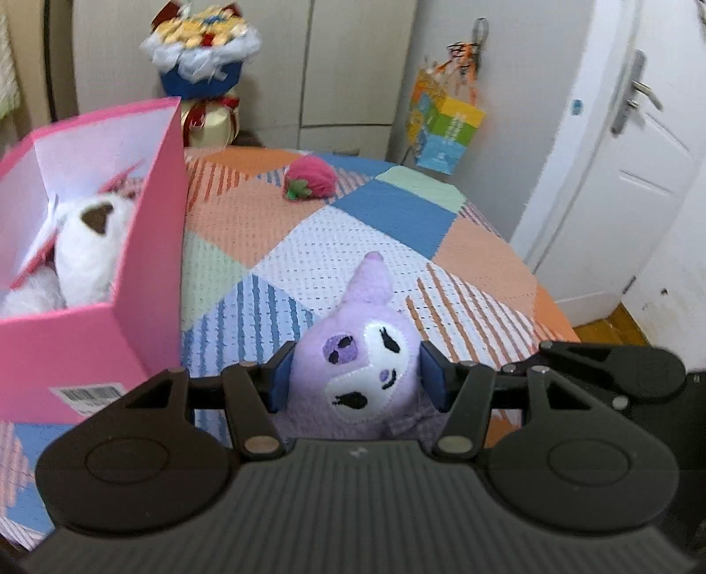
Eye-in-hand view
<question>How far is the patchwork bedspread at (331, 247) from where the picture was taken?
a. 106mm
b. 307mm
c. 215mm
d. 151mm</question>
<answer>b</answer>
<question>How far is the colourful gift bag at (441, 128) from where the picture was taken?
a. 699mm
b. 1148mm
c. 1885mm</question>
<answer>a</answer>
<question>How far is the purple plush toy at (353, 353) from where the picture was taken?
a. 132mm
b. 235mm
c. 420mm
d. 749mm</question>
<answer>a</answer>
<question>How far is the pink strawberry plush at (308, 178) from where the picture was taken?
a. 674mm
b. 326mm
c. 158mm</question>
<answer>b</answer>
